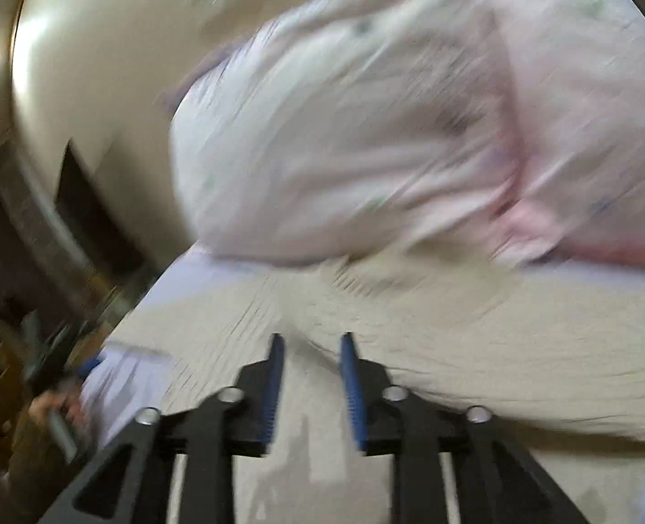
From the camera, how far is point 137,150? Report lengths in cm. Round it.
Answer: I'd say 72 cm.
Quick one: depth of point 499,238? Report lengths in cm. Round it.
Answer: 25 cm.
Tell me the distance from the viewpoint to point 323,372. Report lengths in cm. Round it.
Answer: Maybe 24 cm.
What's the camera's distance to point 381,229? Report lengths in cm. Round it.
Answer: The depth is 29 cm.
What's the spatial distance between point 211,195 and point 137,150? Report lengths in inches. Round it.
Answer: I'd say 24 in.
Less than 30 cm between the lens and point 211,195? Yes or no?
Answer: No
